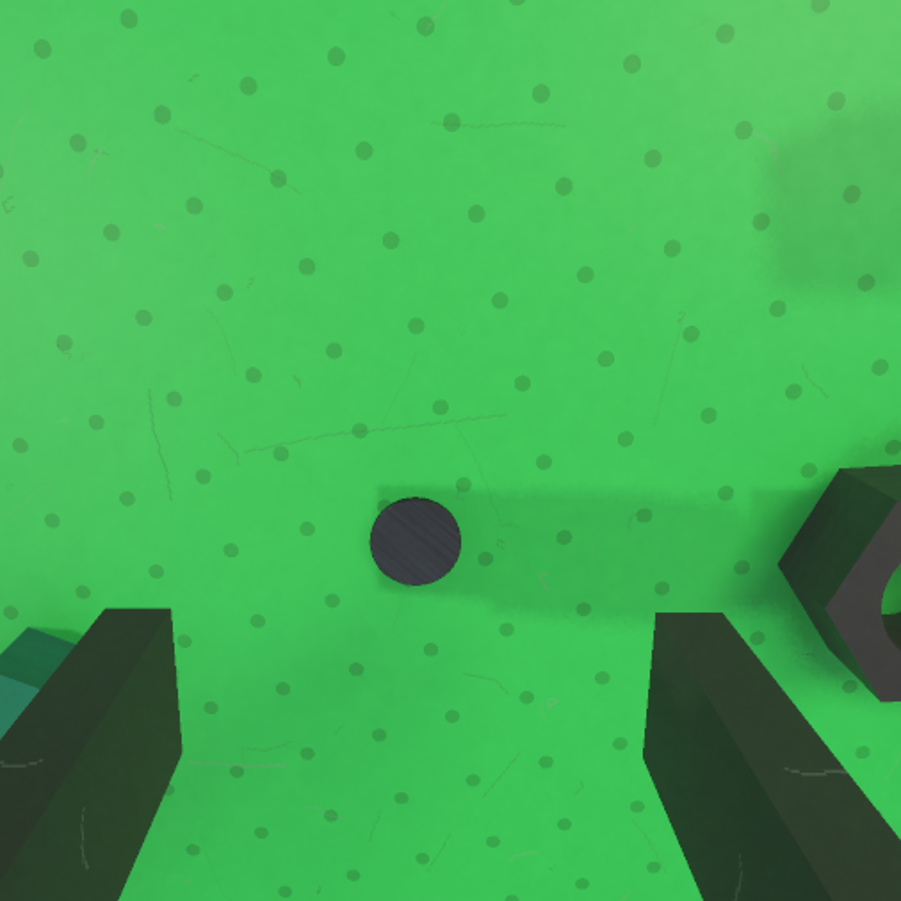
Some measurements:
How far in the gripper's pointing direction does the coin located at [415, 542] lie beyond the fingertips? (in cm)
About 5.4 centimeters.
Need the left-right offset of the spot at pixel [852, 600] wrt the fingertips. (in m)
Right by 0.077 meters.
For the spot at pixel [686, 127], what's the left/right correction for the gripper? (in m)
Right by 0.048 meters.
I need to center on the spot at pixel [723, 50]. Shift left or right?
Right.
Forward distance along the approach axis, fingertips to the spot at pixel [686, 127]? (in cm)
About 5.7 centimeters.
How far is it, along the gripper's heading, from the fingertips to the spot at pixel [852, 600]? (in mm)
About 35 millimeters.
